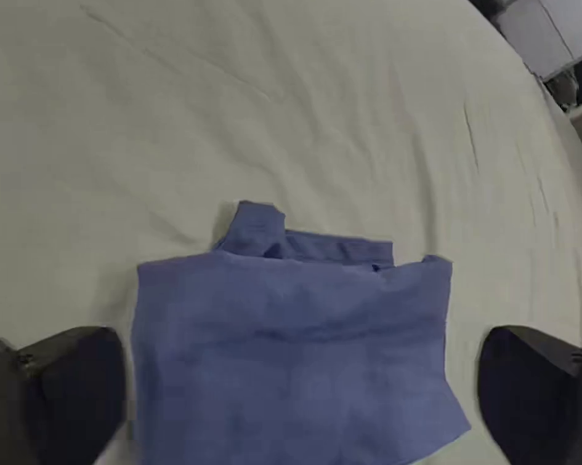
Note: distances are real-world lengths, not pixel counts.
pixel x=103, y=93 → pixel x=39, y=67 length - 5.2 cm
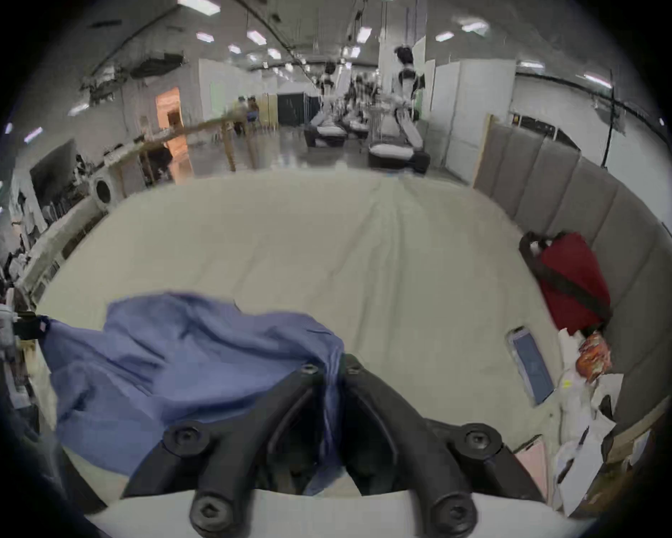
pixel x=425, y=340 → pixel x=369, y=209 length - 36.8 cm
